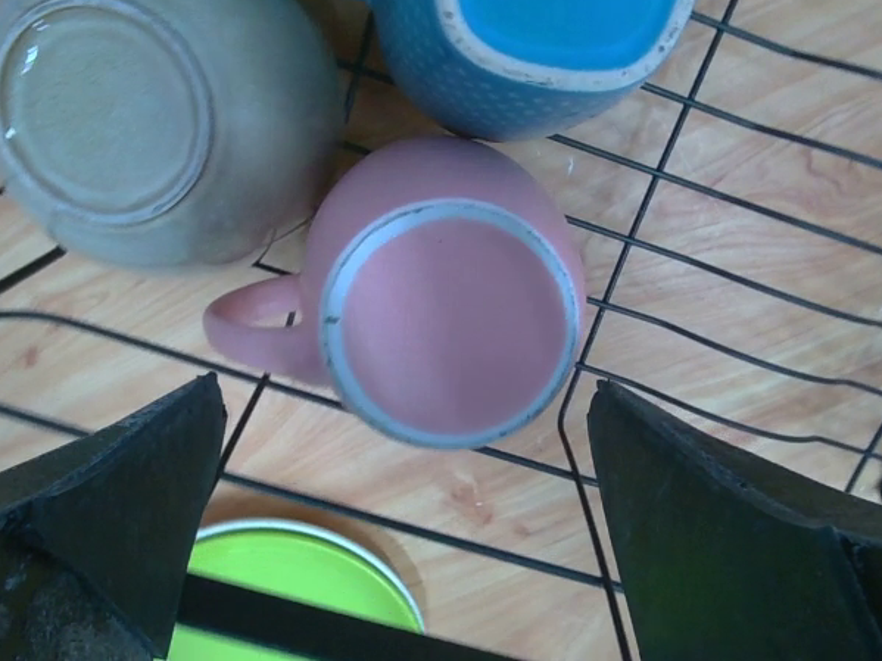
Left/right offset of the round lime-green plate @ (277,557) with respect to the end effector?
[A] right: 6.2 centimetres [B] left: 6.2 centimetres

[B] left: 6.2 centimetres

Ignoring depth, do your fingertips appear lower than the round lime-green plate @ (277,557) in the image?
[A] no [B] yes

[A] no

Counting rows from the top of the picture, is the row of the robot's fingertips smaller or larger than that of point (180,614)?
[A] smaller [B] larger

[A] smaller

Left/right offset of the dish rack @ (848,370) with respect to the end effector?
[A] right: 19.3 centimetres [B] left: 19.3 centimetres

[A] right: 19.3 centimetres

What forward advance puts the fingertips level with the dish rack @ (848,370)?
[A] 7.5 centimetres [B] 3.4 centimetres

[A] 7.5 centimetres

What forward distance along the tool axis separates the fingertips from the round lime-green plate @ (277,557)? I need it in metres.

0.018 metres

